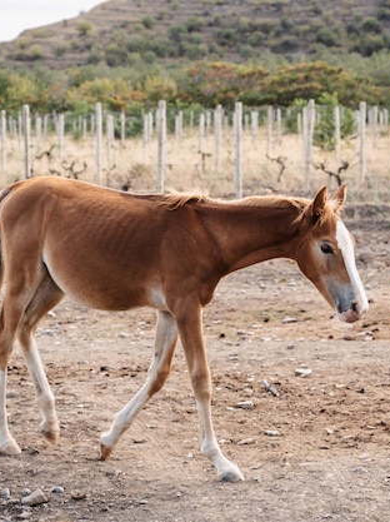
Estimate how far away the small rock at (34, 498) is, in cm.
476.2
